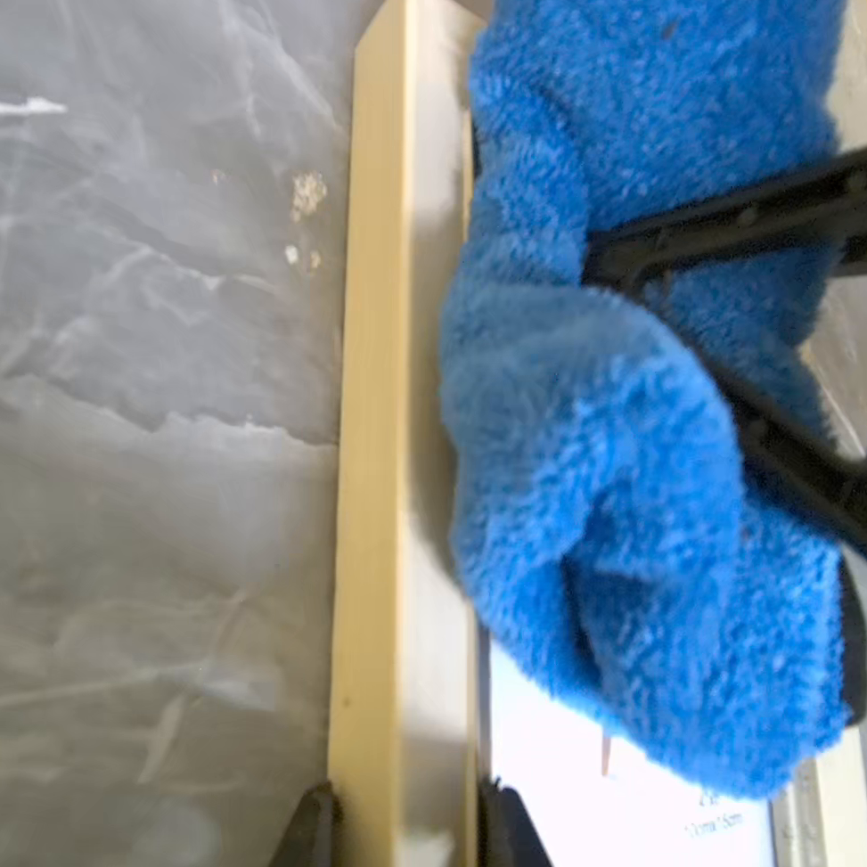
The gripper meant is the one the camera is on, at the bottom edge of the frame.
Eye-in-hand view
The left/right gap between the gripper fingers and the bright-blue cloth at (x=599, y=450) measures 0.03 m right.
In the end effector frame, the vertical misalignment between the approach axis and the bright-blue cloth at (x=599, y=450) is 0.06 m up.
